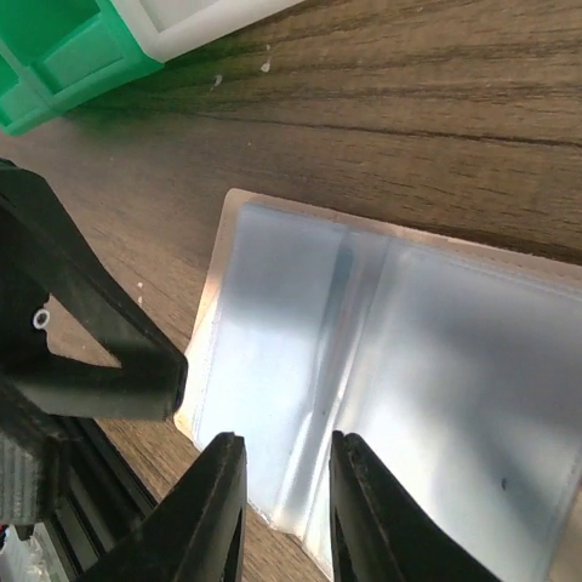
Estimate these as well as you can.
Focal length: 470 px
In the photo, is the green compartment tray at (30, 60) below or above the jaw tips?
above

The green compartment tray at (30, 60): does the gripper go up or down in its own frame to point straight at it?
up

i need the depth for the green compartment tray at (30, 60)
0.258 metres

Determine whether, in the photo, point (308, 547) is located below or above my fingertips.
below

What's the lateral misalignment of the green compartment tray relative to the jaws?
left by 0.142 metres

